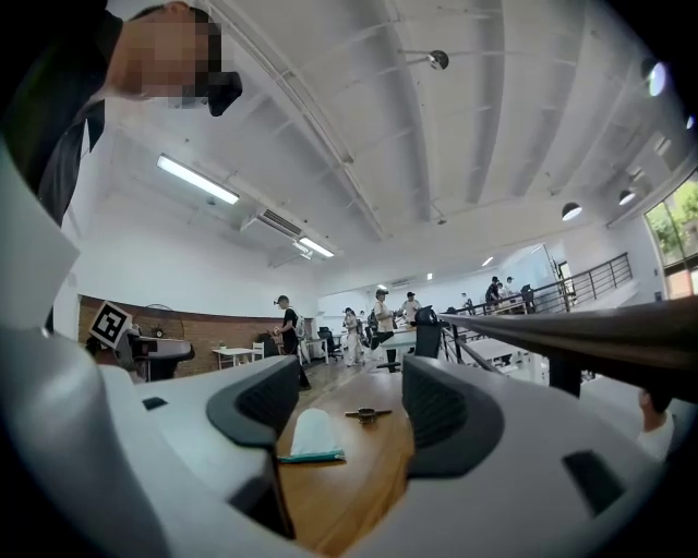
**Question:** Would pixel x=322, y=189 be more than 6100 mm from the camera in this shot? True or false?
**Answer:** false

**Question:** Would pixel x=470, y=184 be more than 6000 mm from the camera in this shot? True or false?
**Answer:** false

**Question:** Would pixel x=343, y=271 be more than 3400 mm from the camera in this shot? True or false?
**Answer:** true

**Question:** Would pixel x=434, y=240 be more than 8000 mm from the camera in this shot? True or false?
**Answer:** false

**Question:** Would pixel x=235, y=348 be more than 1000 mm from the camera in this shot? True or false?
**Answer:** true

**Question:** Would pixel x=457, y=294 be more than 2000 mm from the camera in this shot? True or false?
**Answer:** true

